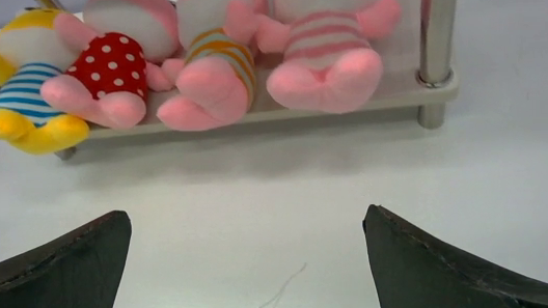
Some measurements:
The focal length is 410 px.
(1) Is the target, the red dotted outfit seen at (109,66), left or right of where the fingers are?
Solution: left
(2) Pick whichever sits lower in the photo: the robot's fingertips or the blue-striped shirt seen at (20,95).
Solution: the robot's fingertips
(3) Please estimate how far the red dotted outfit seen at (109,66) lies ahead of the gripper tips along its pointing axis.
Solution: approx. 0.259 m
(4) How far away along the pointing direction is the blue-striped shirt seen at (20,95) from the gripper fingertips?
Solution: approx. 0.241 m
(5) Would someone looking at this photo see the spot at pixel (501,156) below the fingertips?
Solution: no
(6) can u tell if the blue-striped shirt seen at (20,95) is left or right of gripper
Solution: left
